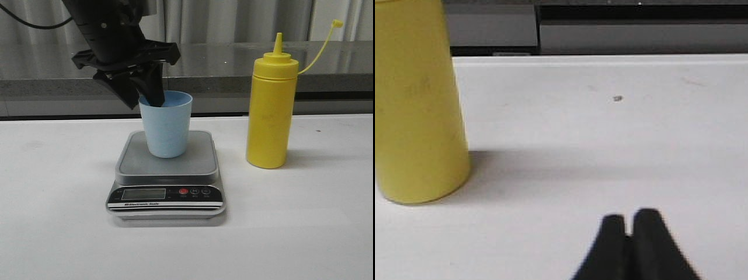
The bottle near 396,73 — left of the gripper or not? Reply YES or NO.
YES
